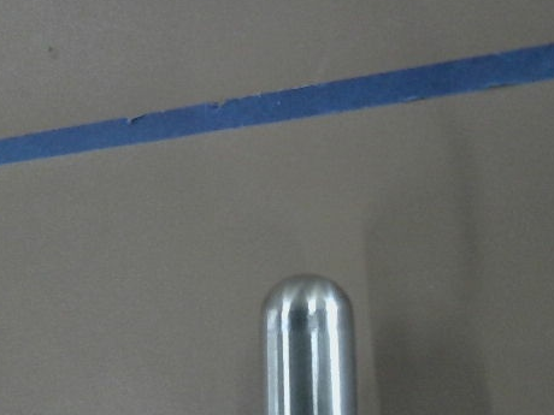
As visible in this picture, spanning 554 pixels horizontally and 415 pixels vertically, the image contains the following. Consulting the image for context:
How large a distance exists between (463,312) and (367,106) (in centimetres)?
6.9

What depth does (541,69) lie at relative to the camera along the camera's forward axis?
0.160 m

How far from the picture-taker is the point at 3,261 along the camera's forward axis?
0.217 metres

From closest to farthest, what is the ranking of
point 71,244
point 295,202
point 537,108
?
point 537,108
point 295,202
point 71,244

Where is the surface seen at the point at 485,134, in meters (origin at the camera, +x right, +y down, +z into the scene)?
(0.061, -0.021, 0.164)

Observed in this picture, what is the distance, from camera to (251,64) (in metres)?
0.185

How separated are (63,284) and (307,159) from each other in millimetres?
104

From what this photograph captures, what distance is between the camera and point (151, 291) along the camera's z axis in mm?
198

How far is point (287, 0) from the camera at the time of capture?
181 millimetres

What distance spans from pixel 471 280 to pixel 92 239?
0.432ft

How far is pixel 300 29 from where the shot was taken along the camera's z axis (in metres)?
0.180

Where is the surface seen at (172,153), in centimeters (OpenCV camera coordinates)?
(-3.6, -1.9, 19.4)

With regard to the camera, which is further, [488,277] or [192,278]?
[192,278]

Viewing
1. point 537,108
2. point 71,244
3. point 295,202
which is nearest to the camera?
point 537,108

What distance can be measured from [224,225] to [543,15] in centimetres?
11.4

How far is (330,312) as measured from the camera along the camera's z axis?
16.0 centimetres

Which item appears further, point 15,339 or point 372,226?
point 15,339

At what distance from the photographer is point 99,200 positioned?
203 mm

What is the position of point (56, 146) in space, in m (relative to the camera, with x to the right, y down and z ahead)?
(-0.082, -0.023, 0.208)

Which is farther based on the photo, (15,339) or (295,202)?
(15,339)

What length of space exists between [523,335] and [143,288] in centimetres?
12.5

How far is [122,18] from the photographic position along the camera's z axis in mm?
199

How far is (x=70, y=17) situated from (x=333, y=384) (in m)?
0.157
